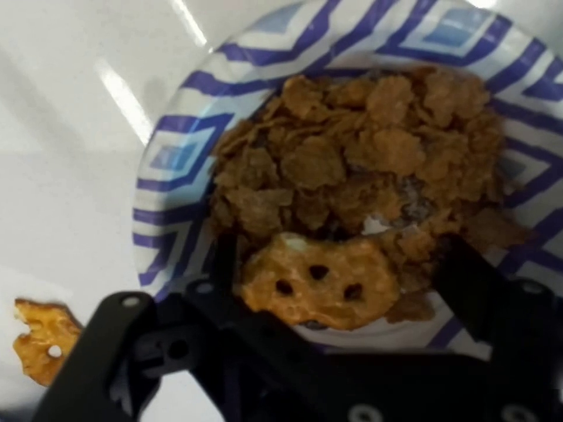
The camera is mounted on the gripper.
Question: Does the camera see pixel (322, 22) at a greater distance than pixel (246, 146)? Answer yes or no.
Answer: no

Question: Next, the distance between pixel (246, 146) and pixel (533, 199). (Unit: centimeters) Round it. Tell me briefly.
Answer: My estimate is 9 centimetres.

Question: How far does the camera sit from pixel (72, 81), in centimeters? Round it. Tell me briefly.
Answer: 15 centimetres from the camera.

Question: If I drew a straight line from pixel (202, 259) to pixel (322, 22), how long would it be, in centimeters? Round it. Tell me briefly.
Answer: Looks like 9 centimetres.

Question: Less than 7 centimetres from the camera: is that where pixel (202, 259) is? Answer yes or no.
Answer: no

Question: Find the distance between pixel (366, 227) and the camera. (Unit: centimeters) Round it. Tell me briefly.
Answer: 15 centimetres from the camera.

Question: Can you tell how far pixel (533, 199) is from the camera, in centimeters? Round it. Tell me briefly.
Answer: Somewhere near 14 centimetres.

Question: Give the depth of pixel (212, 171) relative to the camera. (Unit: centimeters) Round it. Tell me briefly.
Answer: It's roughly 14 centimetres from the lens.

